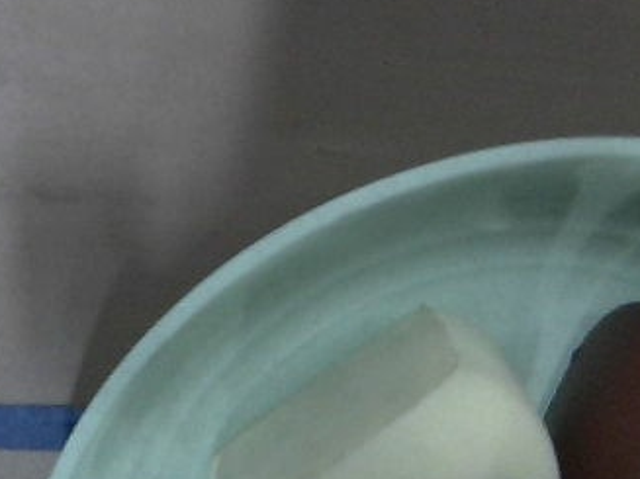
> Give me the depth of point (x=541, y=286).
Approximately 18.3 centimeters
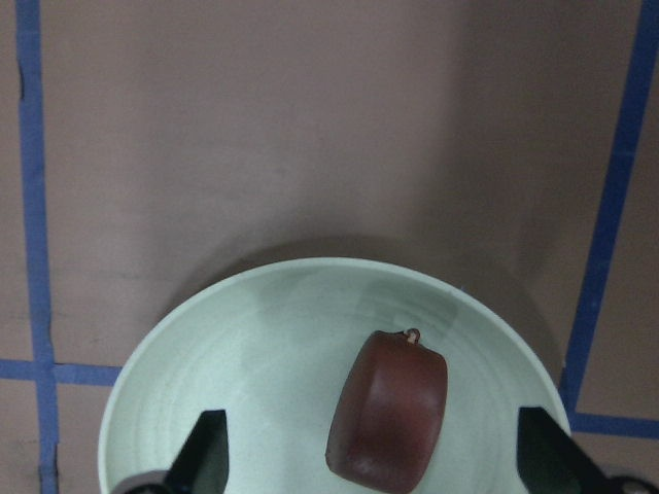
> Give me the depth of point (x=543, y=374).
Approximately 18.6 centimeters
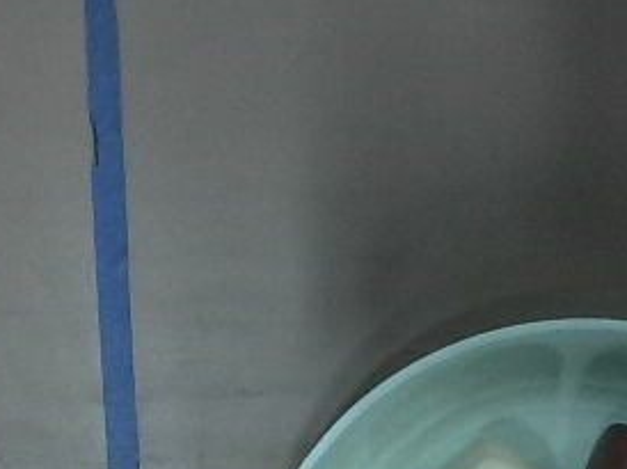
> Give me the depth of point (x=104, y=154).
Approximately 33.2 centimeters
